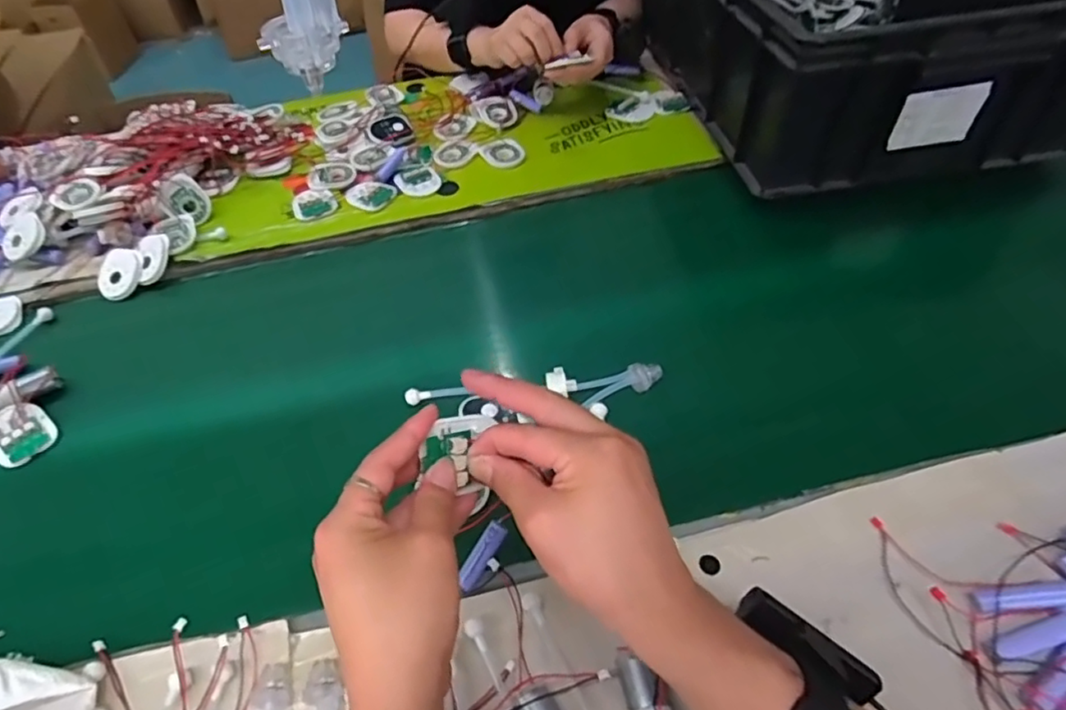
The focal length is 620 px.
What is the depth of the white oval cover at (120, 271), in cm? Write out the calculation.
Edge pixels: (119, 248), (119, 301)
Physical span ≈ 5.8 cm
Span in the image = 301 - 248 = 53 px
Depth = focal length · physical span / span in the image = 620 · 5.8 / 53 = 67.8 cm
